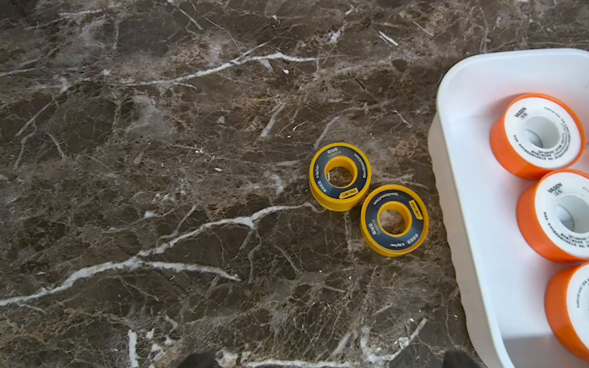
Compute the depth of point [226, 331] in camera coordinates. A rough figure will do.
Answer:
25 cm
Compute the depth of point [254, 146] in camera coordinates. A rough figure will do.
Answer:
31 cm
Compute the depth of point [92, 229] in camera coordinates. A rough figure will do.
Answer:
29 cm
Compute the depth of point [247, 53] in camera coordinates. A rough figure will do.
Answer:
35 cm
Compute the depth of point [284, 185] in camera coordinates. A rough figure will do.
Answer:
29 cm
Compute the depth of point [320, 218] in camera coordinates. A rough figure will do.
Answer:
28 cm
